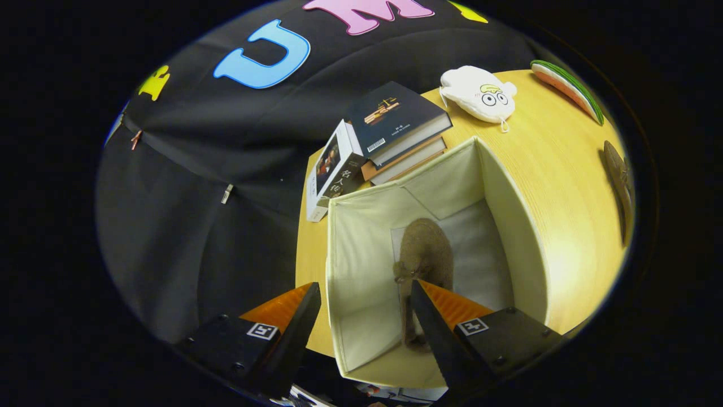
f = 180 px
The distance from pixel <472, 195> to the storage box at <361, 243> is 18.1 cm.
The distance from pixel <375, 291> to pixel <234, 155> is 83.7 cm.
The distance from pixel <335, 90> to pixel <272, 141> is 35.5 cm.
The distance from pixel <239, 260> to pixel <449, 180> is 84.4 cm.
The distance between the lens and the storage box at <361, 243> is 25.9 cm.
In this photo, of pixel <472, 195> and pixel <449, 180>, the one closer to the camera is pixel <449, 180>.
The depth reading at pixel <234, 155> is 64.5 cm.
